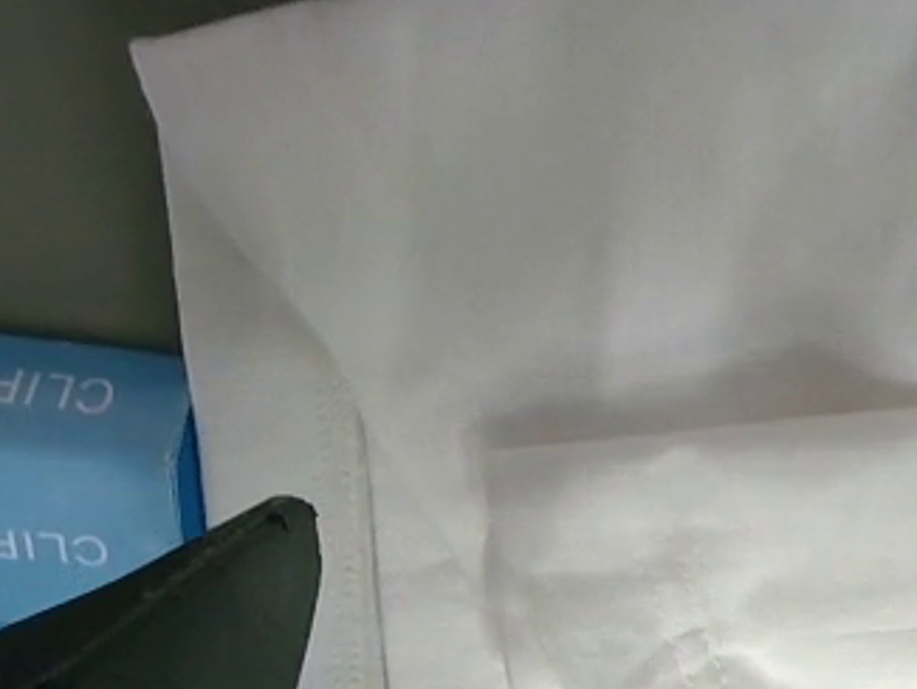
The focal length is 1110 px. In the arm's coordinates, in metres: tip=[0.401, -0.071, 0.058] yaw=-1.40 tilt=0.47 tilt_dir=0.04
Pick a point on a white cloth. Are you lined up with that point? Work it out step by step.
White cloth: at (593, 210)
Spot straight below the gripper: (622, 443)
Offset right in the image ≈ -0.004 m
Offset up in the image ≈ 0.037 m
Image right, in the arm's axes = (cos(yaw), sin(yaw)) = (cos(-1.40), sin(-1.40)) = (0.170, -0.985)
Image up, in the arm's axes = (-sin(yaw), cos(yaw)) = (0.985, 0.170)
Move = offset right × image right + offset up × image up = -0.004 × (0.170, -0.985) + 0.037 × (0.985, 0.170) = (0.036, 0.010) m
New position = tip + move = (0.401, -0.071) + (0.036, 0.010) = (0.437, -0.061) m
Distance to move = √(0.036² + 0.010²) = 0.037 m
Lined up (within 0.02 m)? 0.037 ≥ 0.02, so no
